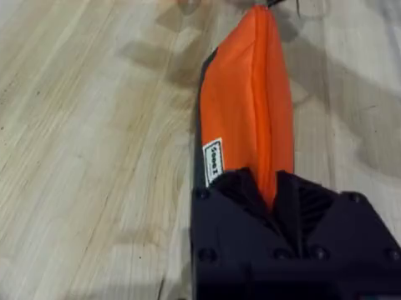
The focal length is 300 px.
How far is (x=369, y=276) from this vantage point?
0.297ft

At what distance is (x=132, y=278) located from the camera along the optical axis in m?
0.230

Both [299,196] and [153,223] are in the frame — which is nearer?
[299,196]

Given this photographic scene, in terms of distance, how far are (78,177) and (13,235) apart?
0.069 m

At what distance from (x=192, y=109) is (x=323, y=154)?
0.137 meters

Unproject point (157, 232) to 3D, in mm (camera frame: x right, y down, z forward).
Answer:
(-36, 69, 250)

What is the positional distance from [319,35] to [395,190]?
216 millimetres

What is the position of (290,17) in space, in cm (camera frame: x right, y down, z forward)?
(11.9, -17.6, 41.3)

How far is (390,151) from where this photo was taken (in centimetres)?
30.4

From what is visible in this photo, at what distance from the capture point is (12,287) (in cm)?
22.2

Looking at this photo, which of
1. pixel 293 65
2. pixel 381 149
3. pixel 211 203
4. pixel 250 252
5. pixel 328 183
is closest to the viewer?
pixel 250 252

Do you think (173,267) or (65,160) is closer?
(173,267)

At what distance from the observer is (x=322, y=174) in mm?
287

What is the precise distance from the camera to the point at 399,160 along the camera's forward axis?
299 millimetres

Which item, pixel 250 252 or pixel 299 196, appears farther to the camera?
pixel 299 196

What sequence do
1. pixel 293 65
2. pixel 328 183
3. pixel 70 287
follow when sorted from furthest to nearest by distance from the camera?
1. pixel 293 65
2. pixel 328 183
3. pixel 70 287

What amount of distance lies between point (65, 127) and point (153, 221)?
137mm

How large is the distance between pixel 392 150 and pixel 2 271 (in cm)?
36.1

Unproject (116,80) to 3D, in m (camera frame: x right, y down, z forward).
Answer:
(-0.095, -0.079, 0.341)

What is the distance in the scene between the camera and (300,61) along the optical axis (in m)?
0.369

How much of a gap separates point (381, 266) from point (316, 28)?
14.87 inches

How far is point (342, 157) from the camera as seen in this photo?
29.8cm

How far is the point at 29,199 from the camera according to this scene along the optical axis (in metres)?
0.260
